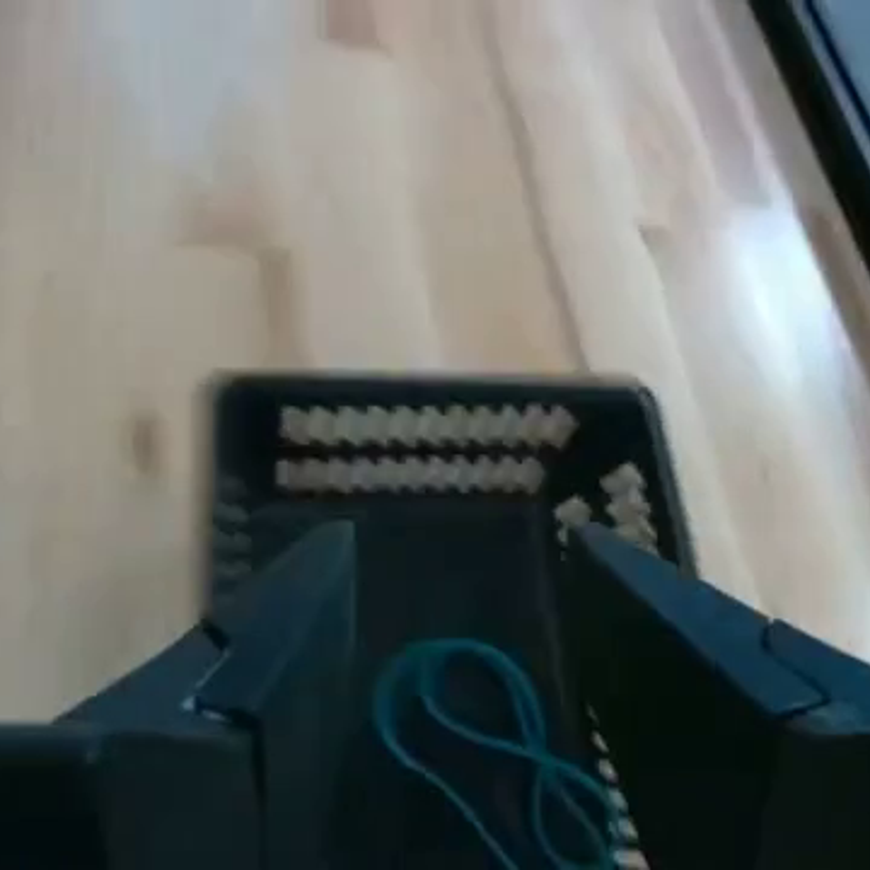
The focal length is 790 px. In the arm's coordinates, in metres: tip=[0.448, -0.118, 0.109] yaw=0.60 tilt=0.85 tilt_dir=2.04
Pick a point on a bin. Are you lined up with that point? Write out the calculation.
Bin: pixel (431, 436)
Spot straight below the gripper: (376, 694)
Error right in the image ≈ 0.009 m
Error up in the image ≈ 0.059 m
Image right, in the arm's axes = (cos(yaw), sin(yaw)) = (cos(0.60), sin(0.60)) = (0.825, 0.565)
Image up, in the arm's axes = (-sin(yaw), cos(yaw)) = (-0.565, 0.825)
Move = error right · image right + error up · image up = 0.009 · (0.825, 0.565) + 0.059 · (-0.565, 0.825) = (-0.026, 0.054) m
Target = tip + move = (0.448, -0.118) + (-0.026, 0.054) = (0.422, -0.064) m
Length of the move = √((-0.026)² + 0.054²) = 0.060 m
Lined up (within 0.02 m)? 0.060 ≥ 0.02, so no
